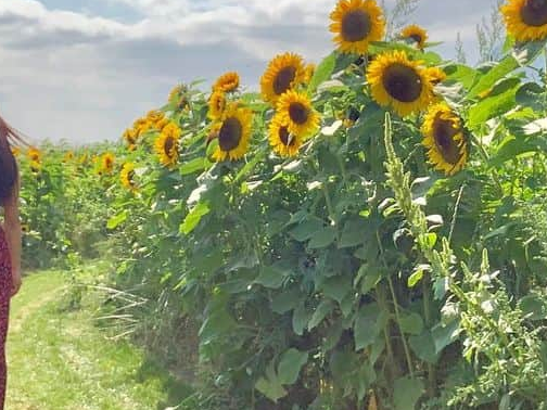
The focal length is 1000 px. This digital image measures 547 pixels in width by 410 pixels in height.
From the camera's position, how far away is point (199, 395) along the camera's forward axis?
5319mm

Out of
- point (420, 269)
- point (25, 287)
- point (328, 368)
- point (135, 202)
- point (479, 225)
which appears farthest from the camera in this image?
point (25, 287)

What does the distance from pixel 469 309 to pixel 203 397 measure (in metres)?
2.60

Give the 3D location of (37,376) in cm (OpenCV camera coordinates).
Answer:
(-163, 118, 717)

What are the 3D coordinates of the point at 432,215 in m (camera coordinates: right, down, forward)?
(0.59, 0.04, 3.68)

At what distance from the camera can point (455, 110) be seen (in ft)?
12.5

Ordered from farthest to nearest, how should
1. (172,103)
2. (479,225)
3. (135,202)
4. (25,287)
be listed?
(25,287) → (135,202) → (172,103) → (479,225)

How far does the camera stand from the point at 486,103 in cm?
350

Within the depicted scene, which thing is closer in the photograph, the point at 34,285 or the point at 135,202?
the point at 135,202

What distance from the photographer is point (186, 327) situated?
739cm

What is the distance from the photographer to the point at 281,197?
502 cm

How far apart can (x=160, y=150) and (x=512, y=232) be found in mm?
2865

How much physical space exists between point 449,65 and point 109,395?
336 centimetres

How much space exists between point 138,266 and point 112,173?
214 centimetres

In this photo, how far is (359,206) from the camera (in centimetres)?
415

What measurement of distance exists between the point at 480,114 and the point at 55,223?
38.5 feet

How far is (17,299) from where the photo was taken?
11062 millimetres

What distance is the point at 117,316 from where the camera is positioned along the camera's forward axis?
8.41m

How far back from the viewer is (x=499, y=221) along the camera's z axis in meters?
3.70

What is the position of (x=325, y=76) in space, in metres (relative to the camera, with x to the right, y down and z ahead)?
(0.23, -0.58, 4.50)

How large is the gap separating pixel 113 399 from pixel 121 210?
2.90m

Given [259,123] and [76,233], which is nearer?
[259,123]
